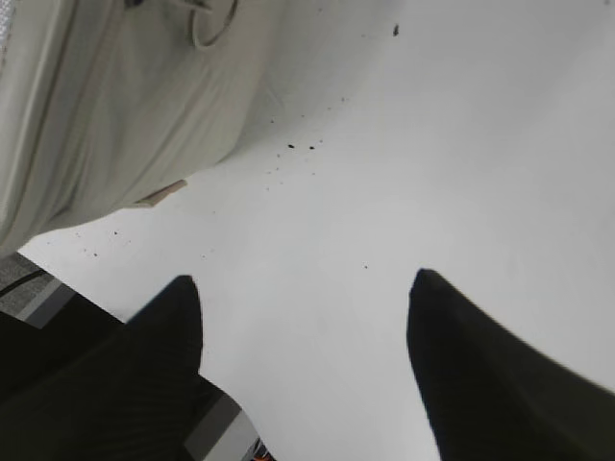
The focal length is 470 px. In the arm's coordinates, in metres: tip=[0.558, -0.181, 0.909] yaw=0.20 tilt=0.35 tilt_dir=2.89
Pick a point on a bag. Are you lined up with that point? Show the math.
Bag: at (127, 95)
Spot straight below the gripper: (378, 198)
Error right in the picture: about -0.066 m
Error up in the picture: about 0.052 m
Picture right, in the arm's axes = (cos(yaw), sin(yaw)) = (cos(0.20), sin(0.20)) = (0.980, 0.199)
Picture up, in the arm's axes = (-sin(yaw), cos(yaw)) = (-0.199, 0.980)
Move = error right * picture right + error up * picture up = -0.066 * (0.980, 0.199) + 0.052 * (-0.199, 0.980) = (-0.075, 0.038) m
Goal = tip + move = (0.558, -0.181) + (-0.075, 0.038) = (0.483, -0.143) m
Length of the move = sqrt((-0.075)^2 + 0.038^2) = 0.084 m
Lined up (within 0.02 m)? 0.084 >= 0.02, so no
